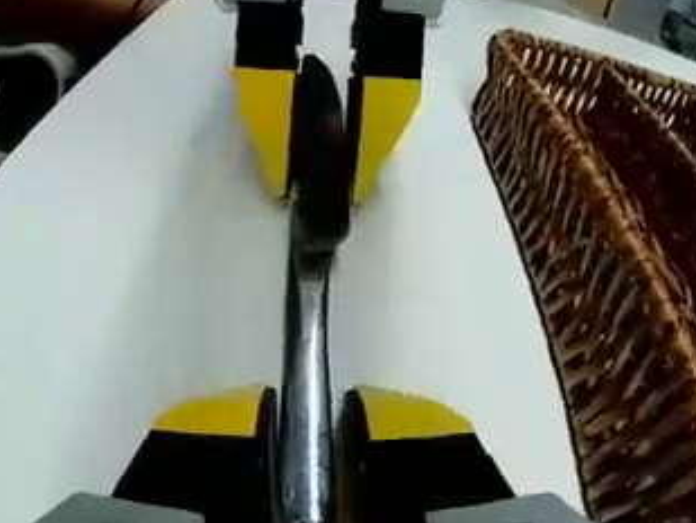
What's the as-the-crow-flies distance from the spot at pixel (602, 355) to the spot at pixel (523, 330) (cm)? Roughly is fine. 4 cm
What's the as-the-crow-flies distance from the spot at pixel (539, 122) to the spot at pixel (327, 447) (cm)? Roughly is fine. 15 cm
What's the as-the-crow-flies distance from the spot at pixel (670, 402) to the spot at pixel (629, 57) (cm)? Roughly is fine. 51 cm
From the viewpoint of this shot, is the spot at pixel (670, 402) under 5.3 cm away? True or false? false
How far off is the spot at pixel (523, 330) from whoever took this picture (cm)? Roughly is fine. 16 cm
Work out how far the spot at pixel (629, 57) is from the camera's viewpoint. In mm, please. 454 mm
